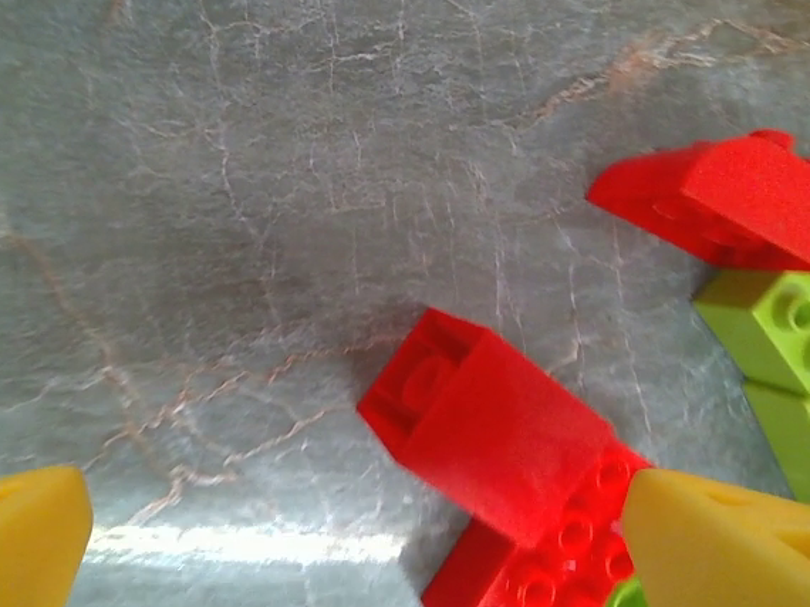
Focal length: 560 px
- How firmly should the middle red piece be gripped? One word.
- Gently
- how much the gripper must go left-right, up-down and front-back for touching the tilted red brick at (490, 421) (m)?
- Right by 0.027 meters, then up by 0.000 meters, then forward by 0.019 meters.
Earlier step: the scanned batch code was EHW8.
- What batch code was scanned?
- The scanned batch code was EHW8.
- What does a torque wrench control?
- How tightly a bolt is turned
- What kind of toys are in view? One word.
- Bricks
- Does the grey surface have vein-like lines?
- Yes, the grey surface has vein-like lines.
